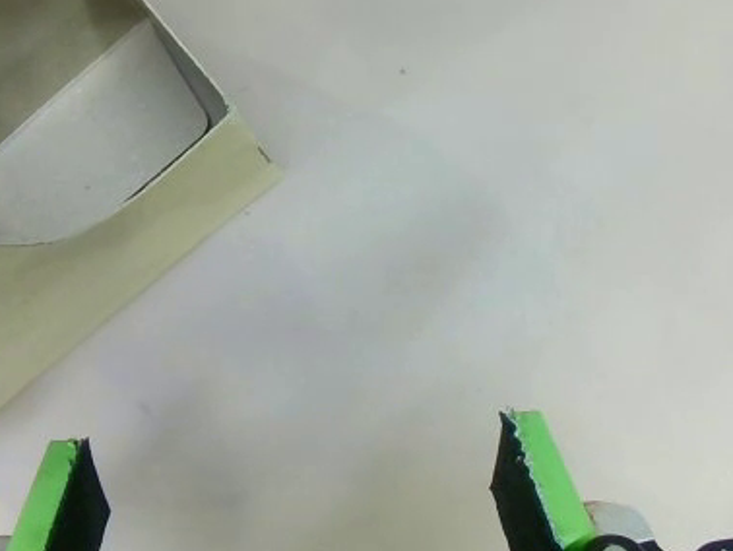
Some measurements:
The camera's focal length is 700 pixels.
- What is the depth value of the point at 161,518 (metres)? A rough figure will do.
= 0.24
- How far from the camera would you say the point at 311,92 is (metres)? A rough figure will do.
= 0.24
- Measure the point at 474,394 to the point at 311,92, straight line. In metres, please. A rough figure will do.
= 0.12
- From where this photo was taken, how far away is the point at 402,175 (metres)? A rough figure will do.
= 0.24
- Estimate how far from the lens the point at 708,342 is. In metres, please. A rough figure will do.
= 0.23
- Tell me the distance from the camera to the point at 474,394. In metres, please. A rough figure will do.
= 0.24
